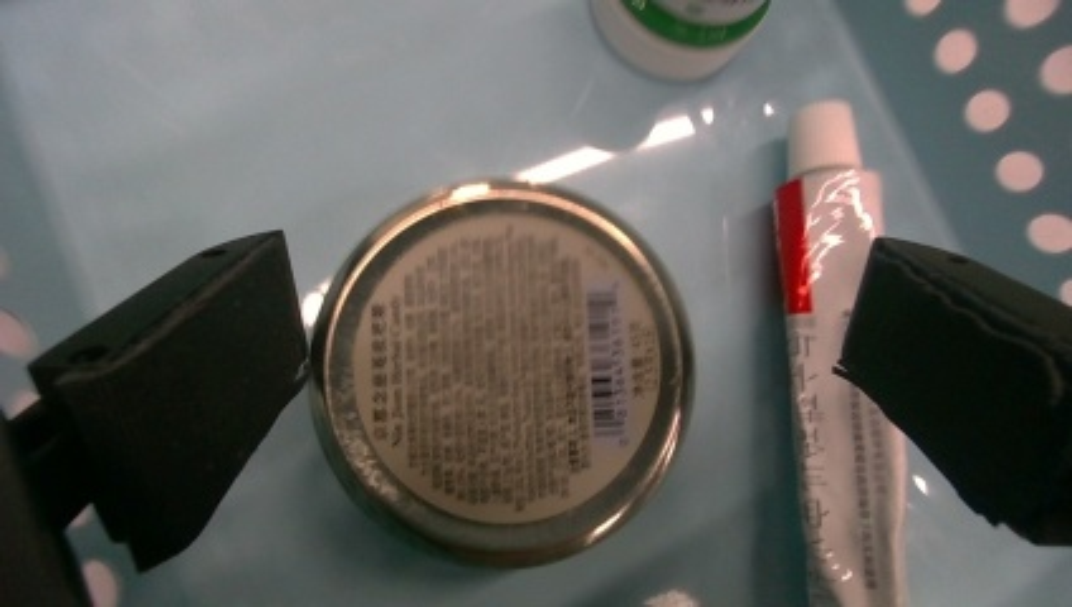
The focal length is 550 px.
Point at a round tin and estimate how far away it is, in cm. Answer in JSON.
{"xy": [499, 367], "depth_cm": 9.6}
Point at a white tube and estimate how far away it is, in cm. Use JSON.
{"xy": [828, 367], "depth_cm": 11.0}
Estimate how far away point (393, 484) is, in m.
0.09
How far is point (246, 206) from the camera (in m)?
0.12
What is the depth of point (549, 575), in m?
0.12
